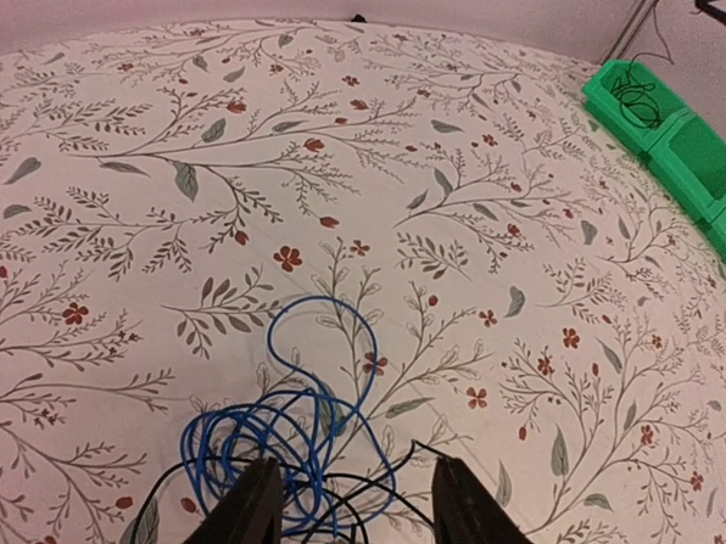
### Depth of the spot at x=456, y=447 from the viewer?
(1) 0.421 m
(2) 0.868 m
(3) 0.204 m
3

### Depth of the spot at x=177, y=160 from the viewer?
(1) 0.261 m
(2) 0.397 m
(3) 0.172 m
1

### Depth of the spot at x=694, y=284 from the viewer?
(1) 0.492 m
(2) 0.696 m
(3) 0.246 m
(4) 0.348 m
4

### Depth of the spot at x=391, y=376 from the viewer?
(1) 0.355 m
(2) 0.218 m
2

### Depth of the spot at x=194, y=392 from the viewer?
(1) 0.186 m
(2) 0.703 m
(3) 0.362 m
1

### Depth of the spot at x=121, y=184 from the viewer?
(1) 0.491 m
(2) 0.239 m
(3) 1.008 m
2

